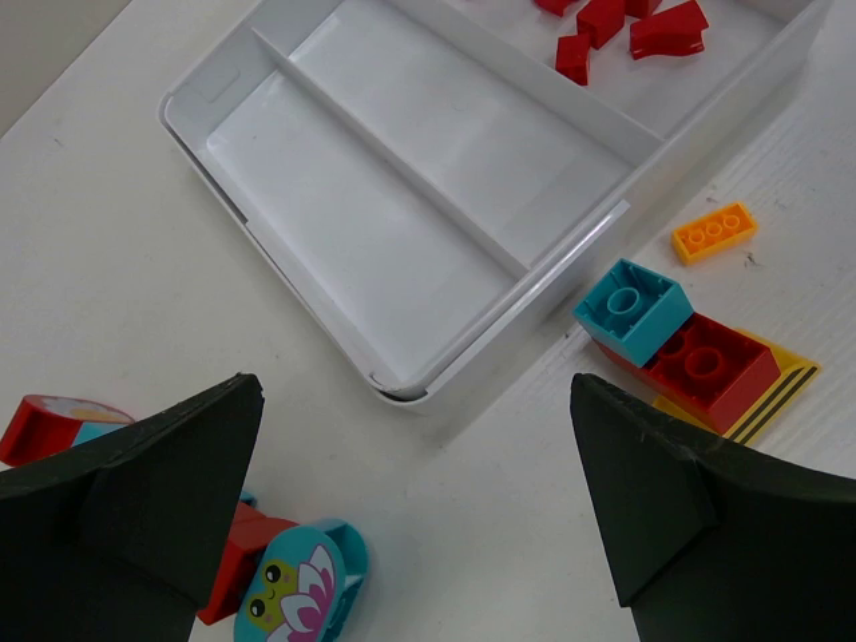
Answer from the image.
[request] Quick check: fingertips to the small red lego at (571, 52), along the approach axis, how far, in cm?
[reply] 19.6 cm.
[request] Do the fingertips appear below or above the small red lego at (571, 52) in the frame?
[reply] Below.
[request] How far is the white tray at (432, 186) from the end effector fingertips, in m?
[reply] 0.154 m.
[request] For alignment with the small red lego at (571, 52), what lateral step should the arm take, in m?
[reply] 0.079 m to the right.
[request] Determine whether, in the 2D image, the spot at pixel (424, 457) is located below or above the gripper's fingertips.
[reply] Below.
